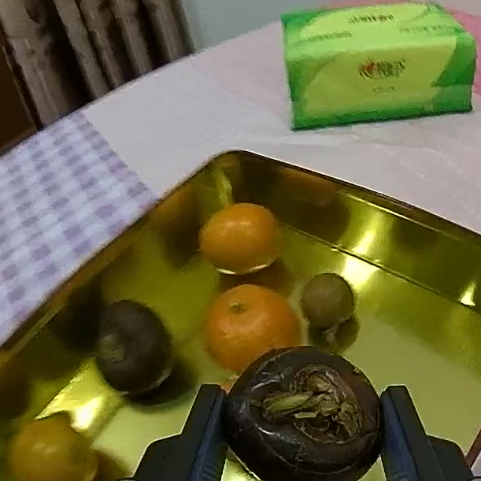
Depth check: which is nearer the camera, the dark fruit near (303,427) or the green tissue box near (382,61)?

dark fruit

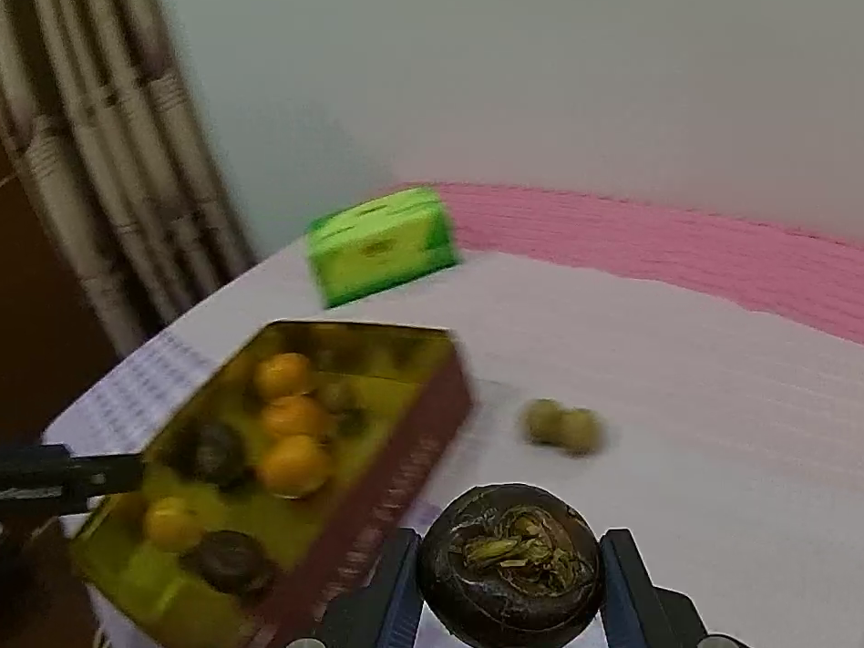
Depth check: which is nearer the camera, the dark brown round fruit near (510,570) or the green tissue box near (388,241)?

dark brown round fruit

